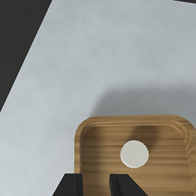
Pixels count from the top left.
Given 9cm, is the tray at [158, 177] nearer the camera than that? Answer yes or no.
no
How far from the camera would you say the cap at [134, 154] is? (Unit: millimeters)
208mm
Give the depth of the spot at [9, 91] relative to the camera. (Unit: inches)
10.0in
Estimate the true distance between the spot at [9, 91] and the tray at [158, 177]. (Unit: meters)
0.191m
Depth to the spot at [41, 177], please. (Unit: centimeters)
21.7cm
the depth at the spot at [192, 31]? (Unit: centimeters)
28.0cm
